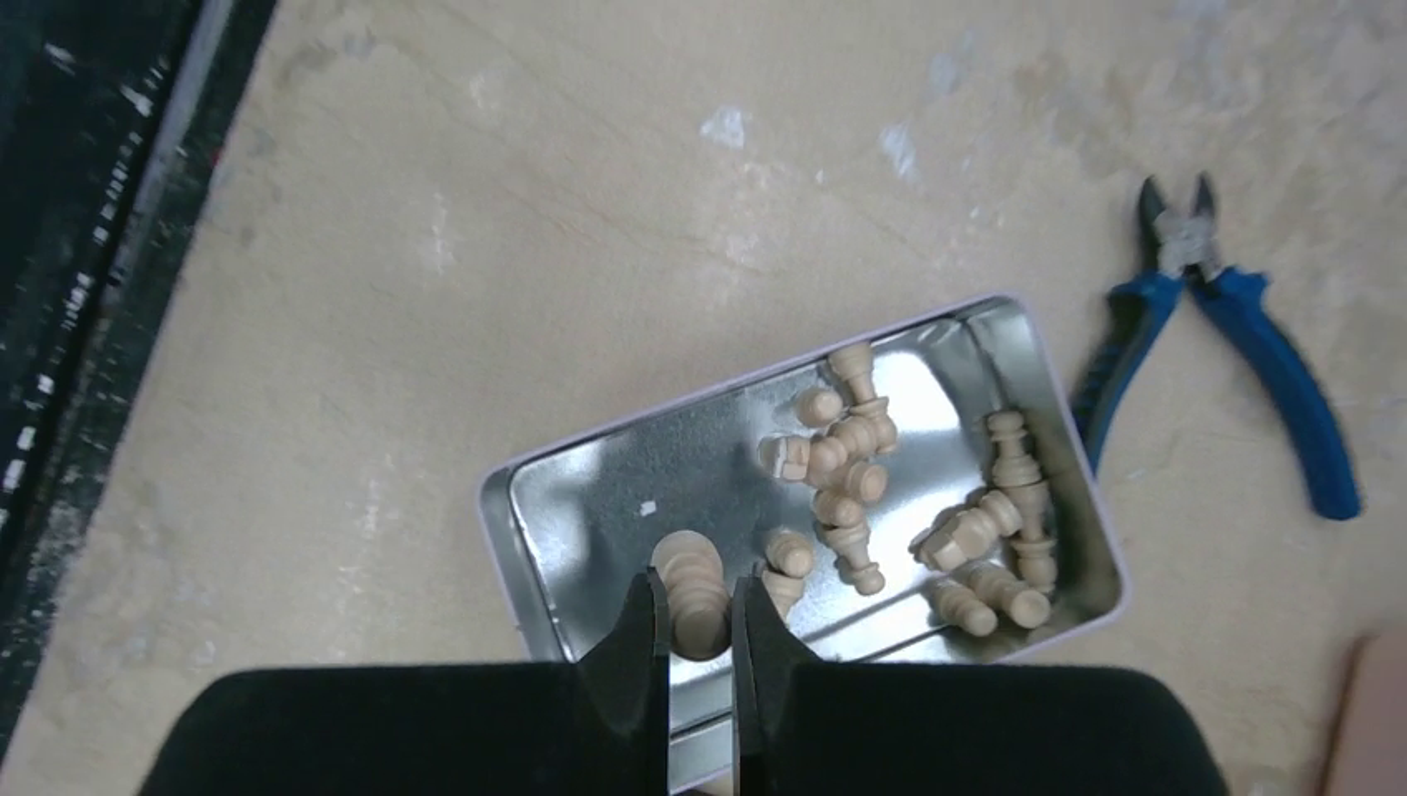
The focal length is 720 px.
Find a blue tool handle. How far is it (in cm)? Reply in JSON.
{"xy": [1228, 297], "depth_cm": 27.7}
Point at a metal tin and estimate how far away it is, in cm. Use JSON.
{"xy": [657, 473], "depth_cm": 27.4}
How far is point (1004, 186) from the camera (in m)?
0.291
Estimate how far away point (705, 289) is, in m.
0.281
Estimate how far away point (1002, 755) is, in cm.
3.1
